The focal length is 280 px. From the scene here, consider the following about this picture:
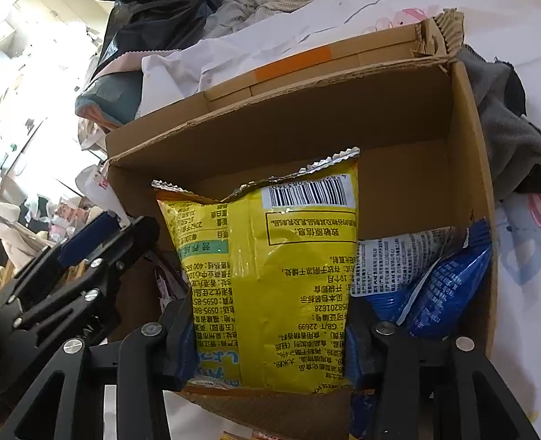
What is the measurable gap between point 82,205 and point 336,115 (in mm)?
2625

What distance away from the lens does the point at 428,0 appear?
32.0 cm

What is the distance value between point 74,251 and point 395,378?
7.85 inches

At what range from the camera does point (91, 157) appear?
2379 millimetres

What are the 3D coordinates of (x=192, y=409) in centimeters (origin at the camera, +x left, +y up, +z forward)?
(7.9, -19.8, 23.2)

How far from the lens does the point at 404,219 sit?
0.617 ft

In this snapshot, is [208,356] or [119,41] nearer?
[208,356]

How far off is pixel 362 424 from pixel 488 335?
64mm

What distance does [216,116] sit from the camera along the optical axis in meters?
0.155

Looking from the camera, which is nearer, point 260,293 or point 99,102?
point 260,293

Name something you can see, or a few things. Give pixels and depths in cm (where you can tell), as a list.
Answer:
- grey garment (508, 130)
- yellow snack bag (273, 266): 8.5 cm

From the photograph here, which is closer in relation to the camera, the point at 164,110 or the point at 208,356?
the point at 208,356

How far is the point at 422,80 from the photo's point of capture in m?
0.105

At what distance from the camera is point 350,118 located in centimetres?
15.6

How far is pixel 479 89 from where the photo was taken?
160 mm

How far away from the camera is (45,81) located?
183.8 cm

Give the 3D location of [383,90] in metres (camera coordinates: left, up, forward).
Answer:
(-0.057, 0.064, 0.121)

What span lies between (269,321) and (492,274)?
0.083 metres
